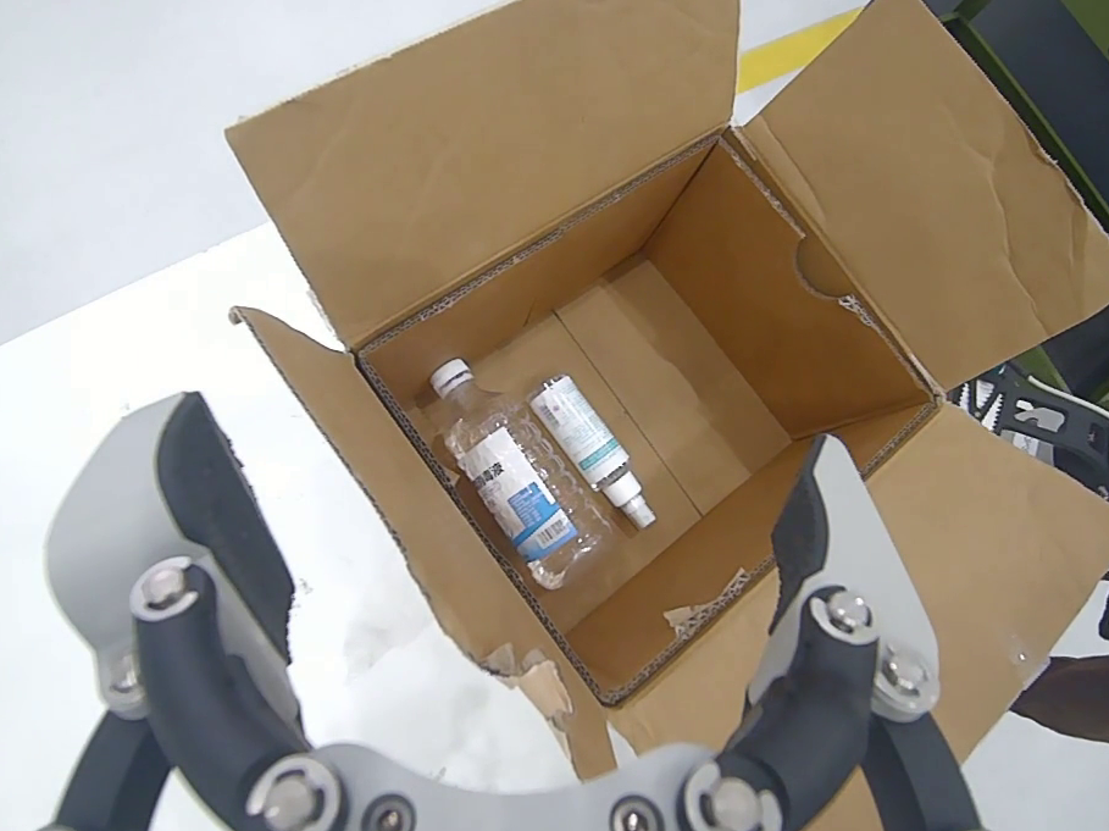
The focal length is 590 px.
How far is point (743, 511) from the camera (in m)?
0.435
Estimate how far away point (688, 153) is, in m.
0.390
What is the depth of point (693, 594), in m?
0.356
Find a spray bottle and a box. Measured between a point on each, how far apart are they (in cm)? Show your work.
Spray bottle: pixel (588, 448), depth ≈ 45.8 cm
Box: pixel (491, 129), depth ≈ 29.3 cm
Difference in the image plane ≈ 18.5 cm
Depth difference = 45.8 - 29.3 = 16.5 cm
Total distance = √(difference in the image plane² + depth difference²) = √(18.5² + 16.5²) = 24.8 cm
